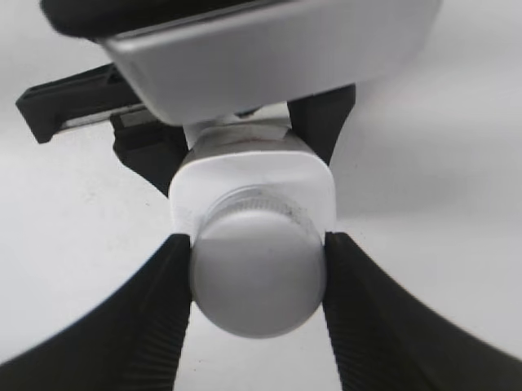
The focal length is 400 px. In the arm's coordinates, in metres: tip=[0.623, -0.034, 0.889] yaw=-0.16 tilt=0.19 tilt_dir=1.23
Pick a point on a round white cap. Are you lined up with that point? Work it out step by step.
Round white cap: pixel (257, 273)
Spot straight below the gripper: (259, 264)
Offset right in the image ≈ -0.001 m
Offset up in the image ≈ 0.004 m
Image right, in the arm's axes = (cos(yaw), sin(yaw)) = (cos(-0.16), sin(-0.16)) = (0.987, -0.159)
Image up, in the arm's axes = (-sin(yaw), cos(yaw)) = (0.159, 0.987)
Move = offset right * image right + offset up * image up = -0.001 * (0.987, -0.159) + 0.004 * (0.159, 0.987) = (0.000, 0.004) m
New position = tip + move = (0.623, -0.034) + (0.000, 0.004) = (0.623, -0.030) m
Length of the move = sqrt(0.000^2 + 0.004^2) = 0.004 m
Lined up (within 0.02 m)? 0.004 < 0.02, so yes
